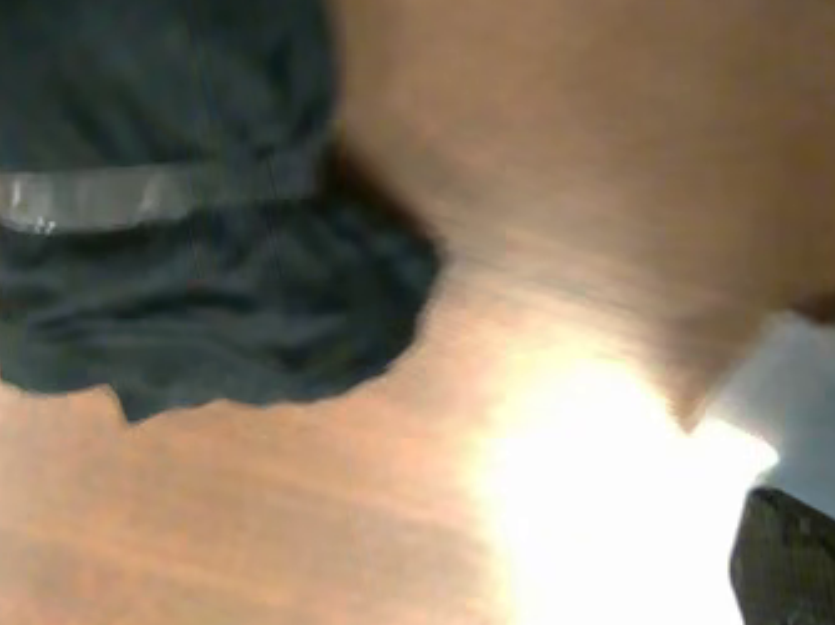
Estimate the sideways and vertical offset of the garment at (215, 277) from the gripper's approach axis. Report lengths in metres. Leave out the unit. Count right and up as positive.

(-0.039, -0.039)

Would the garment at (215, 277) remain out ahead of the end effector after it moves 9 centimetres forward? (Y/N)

Y

